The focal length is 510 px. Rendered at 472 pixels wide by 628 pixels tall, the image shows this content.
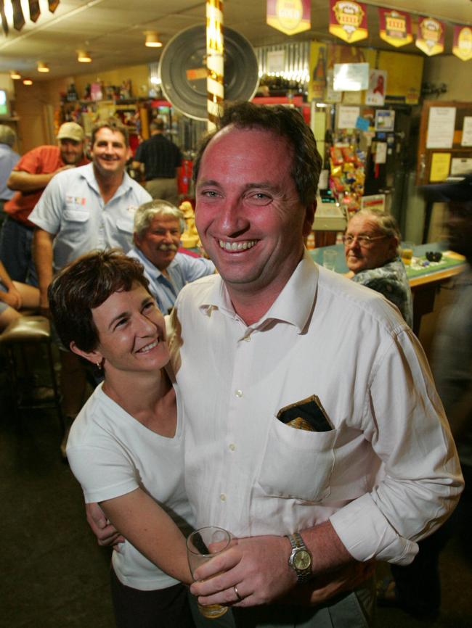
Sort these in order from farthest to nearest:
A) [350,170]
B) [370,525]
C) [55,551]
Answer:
[350,170] > [55,551] > [370,525]

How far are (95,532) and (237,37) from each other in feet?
10.4

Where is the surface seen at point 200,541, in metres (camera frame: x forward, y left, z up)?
(1.11, 0.08, -0.50)

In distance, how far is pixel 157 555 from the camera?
1.19 metres

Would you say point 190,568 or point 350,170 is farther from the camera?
point 350,170

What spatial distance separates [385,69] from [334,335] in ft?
27.6

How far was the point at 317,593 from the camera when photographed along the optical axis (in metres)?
1.17

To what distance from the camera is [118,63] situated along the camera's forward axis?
10555mm

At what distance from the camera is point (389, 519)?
1104mm

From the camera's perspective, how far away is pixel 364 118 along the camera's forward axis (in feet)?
26.1

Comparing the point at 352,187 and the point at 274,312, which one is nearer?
the point at 274,312

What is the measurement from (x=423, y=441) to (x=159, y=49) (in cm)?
914

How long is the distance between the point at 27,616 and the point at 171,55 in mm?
3293

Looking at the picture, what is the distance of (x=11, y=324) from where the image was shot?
364 cm

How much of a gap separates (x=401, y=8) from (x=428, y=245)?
9.14 feet

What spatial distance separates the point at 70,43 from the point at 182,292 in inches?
335

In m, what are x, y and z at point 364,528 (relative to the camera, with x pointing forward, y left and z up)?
(1.10, -0.28, -0.46)

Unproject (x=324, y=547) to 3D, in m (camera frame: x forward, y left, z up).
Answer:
(1.11, -0.19, -0.51)

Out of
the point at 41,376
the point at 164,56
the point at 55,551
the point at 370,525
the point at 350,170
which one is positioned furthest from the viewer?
the point at 350,170

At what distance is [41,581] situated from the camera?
249 centimetres

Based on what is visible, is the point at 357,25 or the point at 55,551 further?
the point at 357,25

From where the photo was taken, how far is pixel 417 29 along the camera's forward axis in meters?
5.71

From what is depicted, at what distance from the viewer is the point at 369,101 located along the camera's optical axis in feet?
26.3
